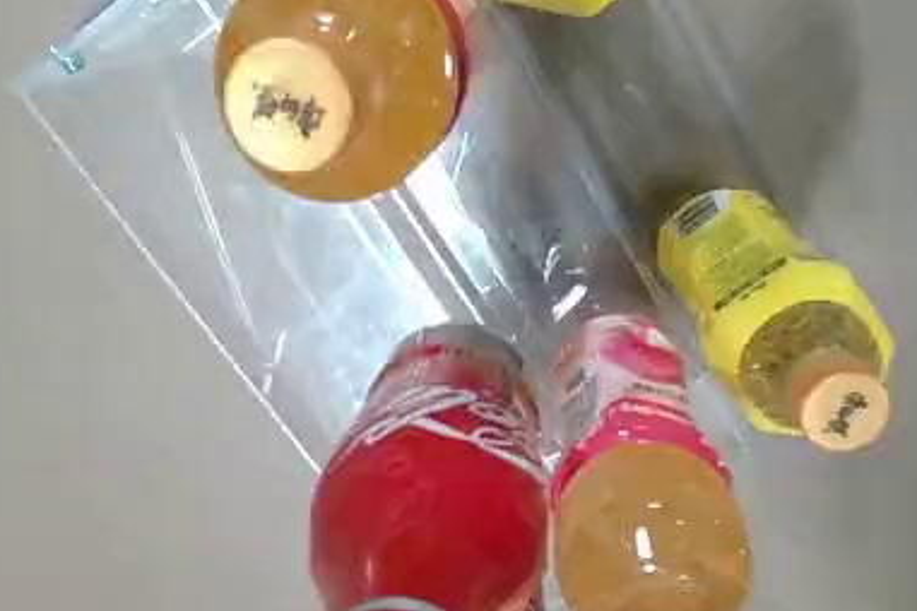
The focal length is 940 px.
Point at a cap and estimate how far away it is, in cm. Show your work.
Location: (287, 102)
Opposite edges: (287, 39), (287, 171)
Size in the image = 171 − 39 = 132 px
Actual size ≈ 2.8 cm
Distance from the camera = focal length × actual size ÷ size in the image = 940 × 2.8 ÷ 132 = 19.9 cm
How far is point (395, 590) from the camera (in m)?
0.162
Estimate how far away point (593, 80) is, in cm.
47.3
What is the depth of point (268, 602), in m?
0.639
